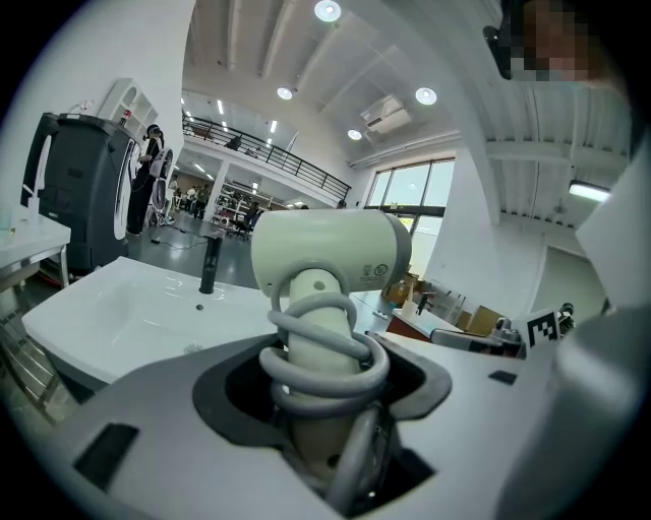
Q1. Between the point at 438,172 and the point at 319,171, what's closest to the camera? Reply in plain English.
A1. Between the point at 319,171 and the point at 438,172, the nearer to the camera turns out to be the point at 438,172.

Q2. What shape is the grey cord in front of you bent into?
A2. It is wound into loose coils.

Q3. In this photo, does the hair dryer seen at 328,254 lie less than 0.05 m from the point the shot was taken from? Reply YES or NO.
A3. NO.

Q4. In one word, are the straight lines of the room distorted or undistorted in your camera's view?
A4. Distorted.

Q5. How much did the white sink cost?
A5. I can't tell the sink's price from this photo.

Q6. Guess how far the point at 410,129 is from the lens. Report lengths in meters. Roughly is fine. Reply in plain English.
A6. In camera coordinates, the point at 410,129 has a depth of 3.8 m.

